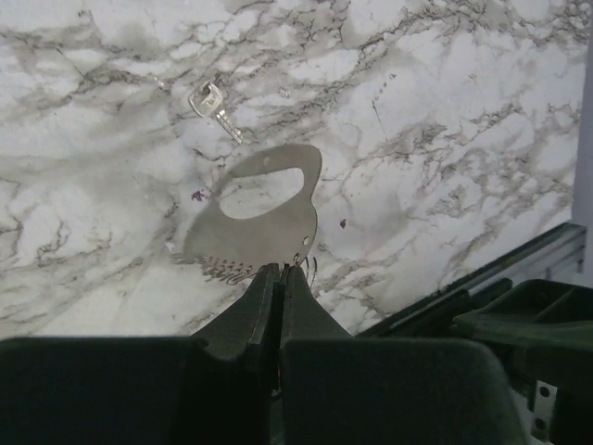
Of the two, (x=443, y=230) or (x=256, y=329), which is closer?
(x=256, y=329)

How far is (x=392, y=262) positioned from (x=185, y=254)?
239 millimetres

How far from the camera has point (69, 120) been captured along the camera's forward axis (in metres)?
0.244

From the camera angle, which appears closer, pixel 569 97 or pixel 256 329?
pixel 256 329

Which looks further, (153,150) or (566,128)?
(566,128)

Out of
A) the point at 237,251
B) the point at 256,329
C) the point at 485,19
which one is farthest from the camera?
the point at 485,19

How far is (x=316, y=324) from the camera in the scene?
84 millimetres

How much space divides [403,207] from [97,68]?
31.8cm

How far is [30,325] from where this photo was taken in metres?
0.261

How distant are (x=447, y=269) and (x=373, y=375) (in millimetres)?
488

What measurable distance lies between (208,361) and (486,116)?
49.5cm

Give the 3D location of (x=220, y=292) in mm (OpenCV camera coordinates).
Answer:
(-71, 59, 329)

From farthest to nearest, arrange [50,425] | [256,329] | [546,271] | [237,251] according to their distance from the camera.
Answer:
[546,271] > [237,251] > [256,329] > [50,425]

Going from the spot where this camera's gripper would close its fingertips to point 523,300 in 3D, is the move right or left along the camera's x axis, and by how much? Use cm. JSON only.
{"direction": "right", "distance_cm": 13.7}

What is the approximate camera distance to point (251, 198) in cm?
32.1

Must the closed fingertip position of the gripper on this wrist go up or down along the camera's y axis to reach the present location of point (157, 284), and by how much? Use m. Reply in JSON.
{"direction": "down", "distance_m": 0.028}

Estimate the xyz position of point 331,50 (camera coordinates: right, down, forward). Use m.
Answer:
(0.028, -0.158, 0.324)

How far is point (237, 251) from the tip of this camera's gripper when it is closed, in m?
0.183

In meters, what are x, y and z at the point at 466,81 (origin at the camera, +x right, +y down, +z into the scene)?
(0.192, -0.168, 0.414)

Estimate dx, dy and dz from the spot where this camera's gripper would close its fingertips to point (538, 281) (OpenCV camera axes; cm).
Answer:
(15.2, 1.4, 6.9)

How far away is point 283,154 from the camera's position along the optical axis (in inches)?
12.81

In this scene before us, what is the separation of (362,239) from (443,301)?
18.0cm

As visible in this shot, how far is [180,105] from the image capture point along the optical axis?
27.5cm

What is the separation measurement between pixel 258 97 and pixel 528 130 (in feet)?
1.308

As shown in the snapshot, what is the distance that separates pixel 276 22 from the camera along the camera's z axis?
29.5 centimetres

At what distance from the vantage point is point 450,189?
0.446 metres

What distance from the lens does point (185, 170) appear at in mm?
288
